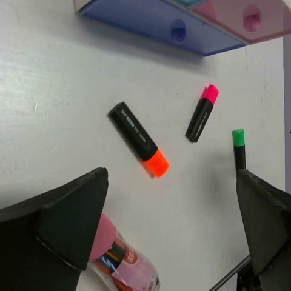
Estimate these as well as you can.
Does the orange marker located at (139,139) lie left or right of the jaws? left
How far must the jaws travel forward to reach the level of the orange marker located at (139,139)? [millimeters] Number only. 105
